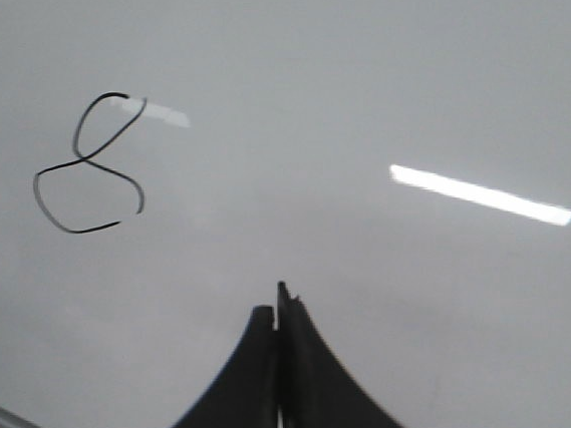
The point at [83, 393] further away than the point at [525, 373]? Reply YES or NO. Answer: YES
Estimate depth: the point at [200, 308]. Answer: 37.1 cm
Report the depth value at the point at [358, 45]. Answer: 33.8 cm
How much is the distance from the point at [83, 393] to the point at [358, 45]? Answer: 34.3 cm
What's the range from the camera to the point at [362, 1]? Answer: 33.8 cm
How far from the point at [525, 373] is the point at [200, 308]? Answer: 22.1 cm
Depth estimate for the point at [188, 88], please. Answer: 37.5 cm
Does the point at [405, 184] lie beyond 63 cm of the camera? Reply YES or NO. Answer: NO
